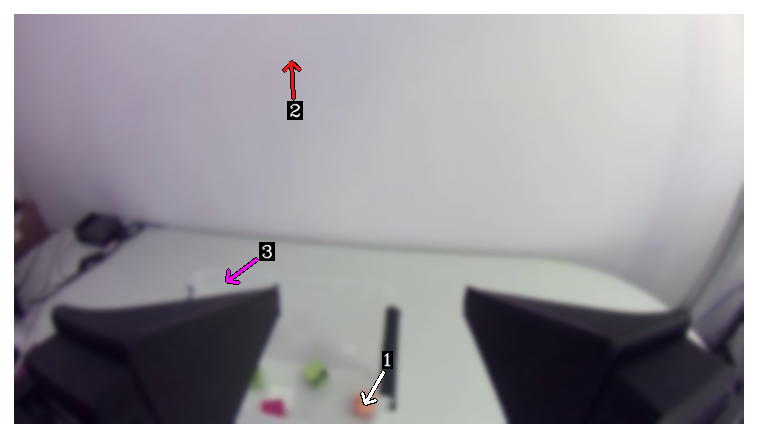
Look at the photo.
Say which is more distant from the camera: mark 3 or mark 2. Mark 2
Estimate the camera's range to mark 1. 14.4 in
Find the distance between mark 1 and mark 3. 10.0 in
